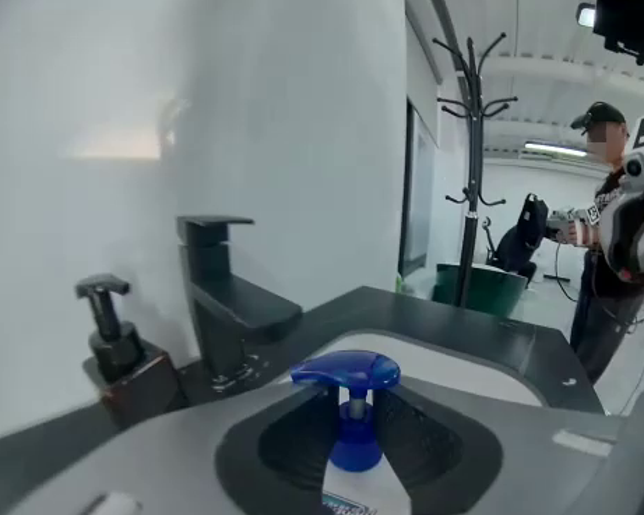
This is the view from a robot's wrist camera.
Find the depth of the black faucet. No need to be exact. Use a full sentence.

Looking through the camera, the black faucet is about 15 centimetres away.

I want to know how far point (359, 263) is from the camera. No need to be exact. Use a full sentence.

In this image, the depth of point (359, 263) is roughly 55 centimetres.

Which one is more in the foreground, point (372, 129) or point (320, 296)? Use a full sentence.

For point (372, 129) versus point (320, 296), closer to the camera is point (320, 296).

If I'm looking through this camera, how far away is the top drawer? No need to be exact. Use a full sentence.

No top drawer in view, so I can't say.

